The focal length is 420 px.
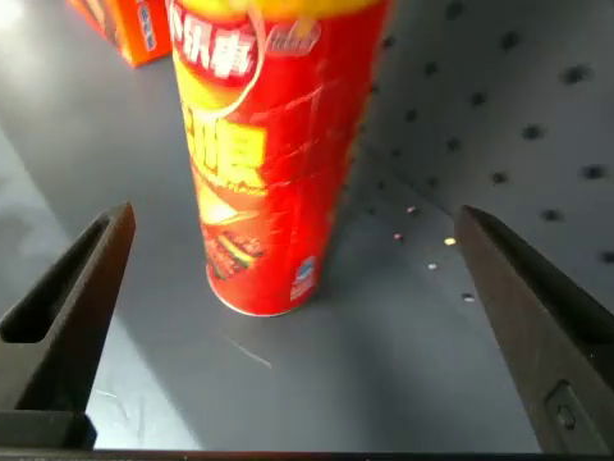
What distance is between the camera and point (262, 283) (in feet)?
0.699

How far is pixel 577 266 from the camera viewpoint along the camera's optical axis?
0.193 m

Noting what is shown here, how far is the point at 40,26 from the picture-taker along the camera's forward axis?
394 millimetres

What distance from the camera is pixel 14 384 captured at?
0.062m

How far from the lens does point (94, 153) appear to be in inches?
12.08

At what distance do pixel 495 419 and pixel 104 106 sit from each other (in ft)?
1.171

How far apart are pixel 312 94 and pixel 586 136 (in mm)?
110

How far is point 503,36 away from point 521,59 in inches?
0.44

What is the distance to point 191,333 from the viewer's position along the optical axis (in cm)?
23.9

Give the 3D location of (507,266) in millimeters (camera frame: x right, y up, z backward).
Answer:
(46, -8, -101)

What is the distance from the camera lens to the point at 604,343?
0.083m

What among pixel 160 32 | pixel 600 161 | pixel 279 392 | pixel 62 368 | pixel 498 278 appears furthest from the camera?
pixel 160 32

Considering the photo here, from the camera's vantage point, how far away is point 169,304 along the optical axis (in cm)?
24.7

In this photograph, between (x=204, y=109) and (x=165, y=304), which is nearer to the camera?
(x=204, y=109)

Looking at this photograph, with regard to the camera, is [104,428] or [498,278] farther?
[104,428]

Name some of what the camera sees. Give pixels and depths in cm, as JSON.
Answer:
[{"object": "can", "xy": [270, 167], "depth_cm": 14.3}]

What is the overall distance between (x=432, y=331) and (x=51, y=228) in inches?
9.99

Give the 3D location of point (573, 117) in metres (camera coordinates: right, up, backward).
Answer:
(0.098, 0.042, -0.164)
